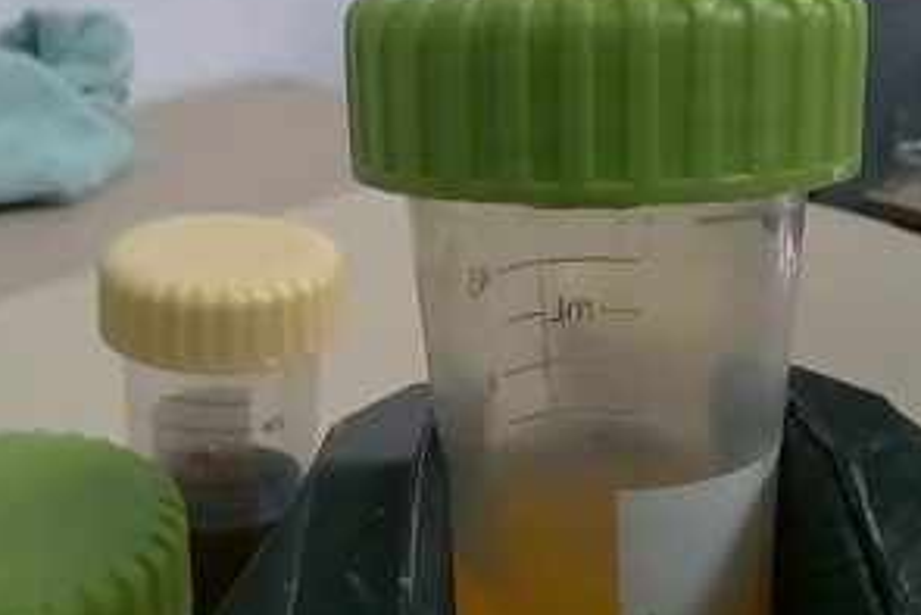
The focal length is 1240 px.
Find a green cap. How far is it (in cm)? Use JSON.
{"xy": [604, 92], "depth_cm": 6.8}
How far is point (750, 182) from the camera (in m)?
0.071
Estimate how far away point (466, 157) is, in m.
0.072
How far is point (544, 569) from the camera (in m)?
0.082
